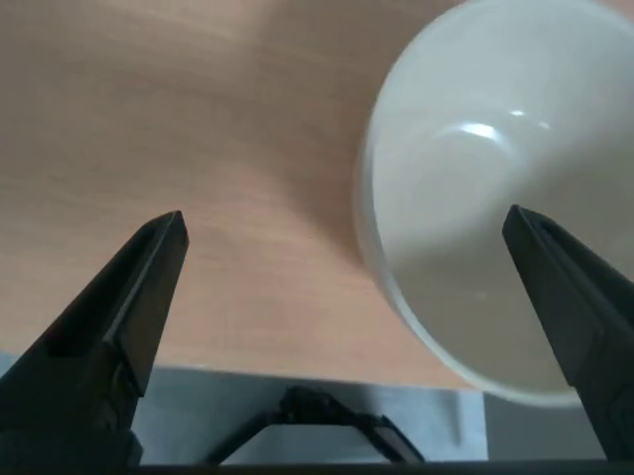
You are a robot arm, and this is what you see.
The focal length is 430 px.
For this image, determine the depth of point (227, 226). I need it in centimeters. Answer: 17.9 cm
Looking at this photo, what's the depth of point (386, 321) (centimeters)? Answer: 20.1 cm
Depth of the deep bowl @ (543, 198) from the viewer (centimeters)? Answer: 19.5 cm
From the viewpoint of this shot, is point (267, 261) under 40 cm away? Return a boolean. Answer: True
